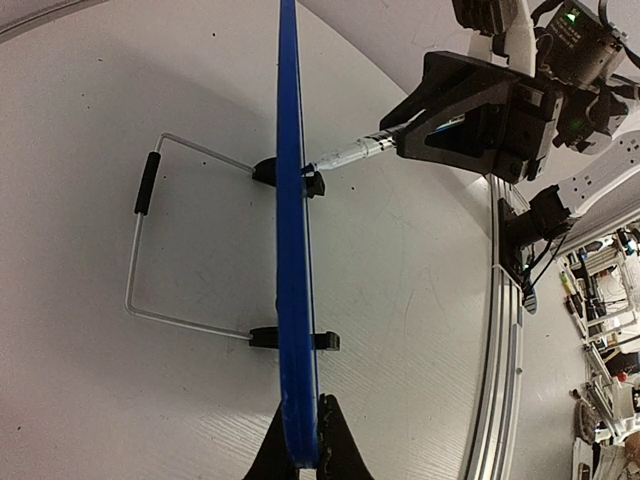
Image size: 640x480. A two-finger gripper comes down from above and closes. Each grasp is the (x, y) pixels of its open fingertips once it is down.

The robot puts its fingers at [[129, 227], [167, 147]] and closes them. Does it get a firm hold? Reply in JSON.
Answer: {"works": true}

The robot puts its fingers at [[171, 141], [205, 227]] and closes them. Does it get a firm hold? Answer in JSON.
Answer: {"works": false, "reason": "misses"}

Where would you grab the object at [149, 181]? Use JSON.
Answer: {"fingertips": [[128, 178], [165, 187]]}

